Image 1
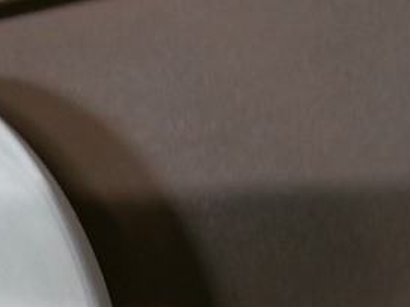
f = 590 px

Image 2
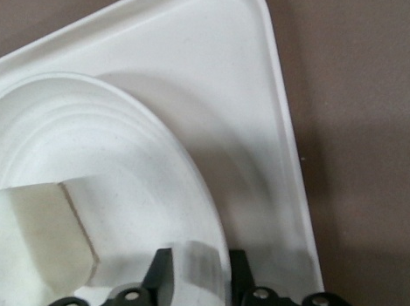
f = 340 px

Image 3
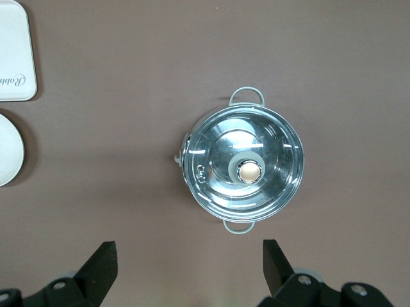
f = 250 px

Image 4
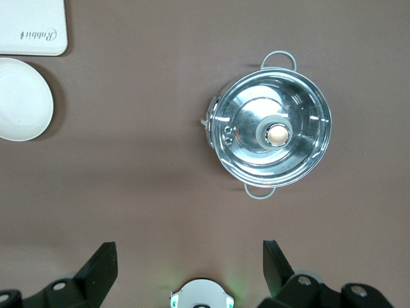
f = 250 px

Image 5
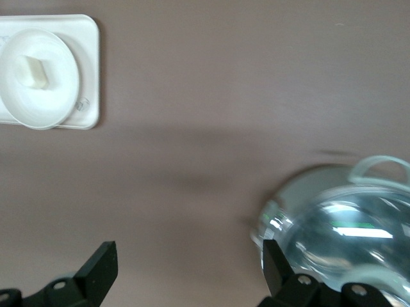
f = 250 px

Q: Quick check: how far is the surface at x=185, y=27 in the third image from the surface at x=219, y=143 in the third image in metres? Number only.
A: 0.284
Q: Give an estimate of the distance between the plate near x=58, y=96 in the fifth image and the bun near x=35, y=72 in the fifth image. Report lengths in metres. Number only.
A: 0.056
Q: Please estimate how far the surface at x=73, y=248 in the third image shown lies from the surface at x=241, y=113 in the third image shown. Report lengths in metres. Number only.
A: 0.563
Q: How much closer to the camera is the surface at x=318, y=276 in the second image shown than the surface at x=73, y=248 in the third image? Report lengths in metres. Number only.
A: 0.512
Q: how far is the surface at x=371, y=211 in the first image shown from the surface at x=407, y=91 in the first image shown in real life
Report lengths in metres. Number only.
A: 0.027
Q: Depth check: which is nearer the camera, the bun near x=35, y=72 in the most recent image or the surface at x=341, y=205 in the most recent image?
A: surface at x=341, y=205 in the most recent image
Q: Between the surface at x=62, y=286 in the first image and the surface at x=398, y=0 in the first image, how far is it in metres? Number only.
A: 0.110
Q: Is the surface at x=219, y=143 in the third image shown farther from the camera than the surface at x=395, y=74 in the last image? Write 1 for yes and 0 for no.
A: 1
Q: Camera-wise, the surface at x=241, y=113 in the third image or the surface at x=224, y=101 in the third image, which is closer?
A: surface at x=241, y=113 in the third image
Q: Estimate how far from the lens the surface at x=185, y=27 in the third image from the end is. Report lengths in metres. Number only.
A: 0.578
